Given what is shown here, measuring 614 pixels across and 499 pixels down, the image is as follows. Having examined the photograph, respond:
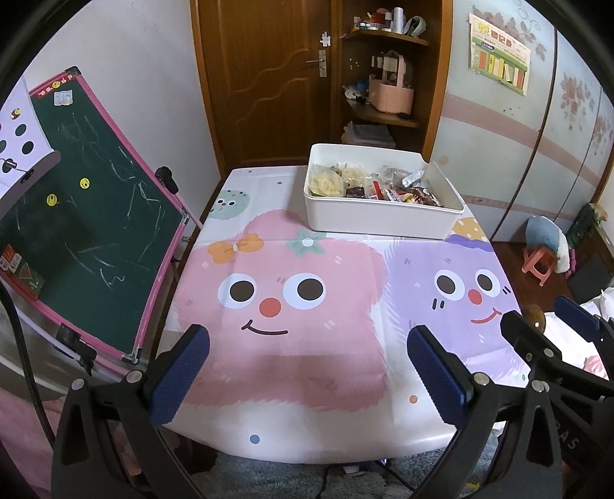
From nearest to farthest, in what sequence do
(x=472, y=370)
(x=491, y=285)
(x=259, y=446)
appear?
(x=259, y=446) < (x=472, y=370) < (x=491, y=285)

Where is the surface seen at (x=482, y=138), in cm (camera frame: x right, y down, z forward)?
(86.6, -59.4, 78.9)

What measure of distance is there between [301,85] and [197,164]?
837 millimetres

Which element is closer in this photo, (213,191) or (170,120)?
(170,120)

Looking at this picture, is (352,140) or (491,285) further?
(352,140)

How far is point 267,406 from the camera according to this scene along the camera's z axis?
0.258 metres

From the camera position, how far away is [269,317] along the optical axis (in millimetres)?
343

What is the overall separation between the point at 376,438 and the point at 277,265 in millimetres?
315

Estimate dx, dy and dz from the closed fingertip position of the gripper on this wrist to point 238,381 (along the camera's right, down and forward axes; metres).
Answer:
(-0.089, 0.129, 0.148)

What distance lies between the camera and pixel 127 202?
0.482m

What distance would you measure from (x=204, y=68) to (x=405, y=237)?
62.08 inches

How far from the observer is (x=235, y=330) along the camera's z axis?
0.329m

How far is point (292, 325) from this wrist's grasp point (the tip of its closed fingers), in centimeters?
21.3

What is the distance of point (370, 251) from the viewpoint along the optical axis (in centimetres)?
41.9

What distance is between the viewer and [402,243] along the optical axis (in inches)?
16.95

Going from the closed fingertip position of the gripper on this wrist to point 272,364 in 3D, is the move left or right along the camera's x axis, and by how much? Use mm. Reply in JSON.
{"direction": "left", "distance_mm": 44}

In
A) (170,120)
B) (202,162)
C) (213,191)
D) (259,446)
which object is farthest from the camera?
(213,191)

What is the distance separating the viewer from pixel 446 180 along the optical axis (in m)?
0.433

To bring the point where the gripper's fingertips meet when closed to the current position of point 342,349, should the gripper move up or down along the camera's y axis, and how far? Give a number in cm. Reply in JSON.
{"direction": "down", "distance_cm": 8.9}

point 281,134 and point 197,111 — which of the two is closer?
point 197,111

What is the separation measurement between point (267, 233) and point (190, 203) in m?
1.083

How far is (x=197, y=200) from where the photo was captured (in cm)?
137.1

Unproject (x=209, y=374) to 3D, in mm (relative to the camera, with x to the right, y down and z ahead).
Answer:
(-134, 160, 283)

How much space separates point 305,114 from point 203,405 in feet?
5.268

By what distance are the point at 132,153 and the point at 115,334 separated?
49.8cm

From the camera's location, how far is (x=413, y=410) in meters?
0.242

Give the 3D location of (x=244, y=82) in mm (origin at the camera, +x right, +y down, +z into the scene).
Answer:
(-390, -1141, 1166)
